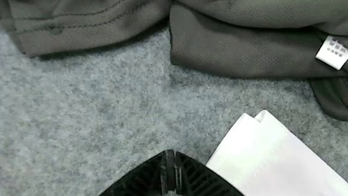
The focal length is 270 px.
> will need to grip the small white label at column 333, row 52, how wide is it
About 1.4 cm.
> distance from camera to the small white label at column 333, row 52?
Looks like 14.0 cm.
